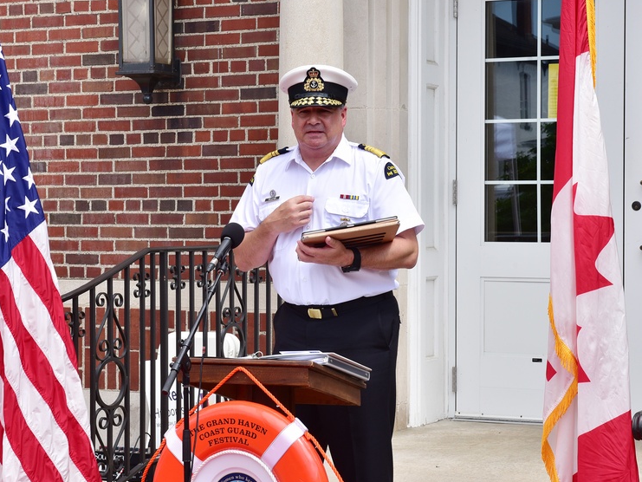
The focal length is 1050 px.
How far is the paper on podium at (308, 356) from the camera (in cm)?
318.9
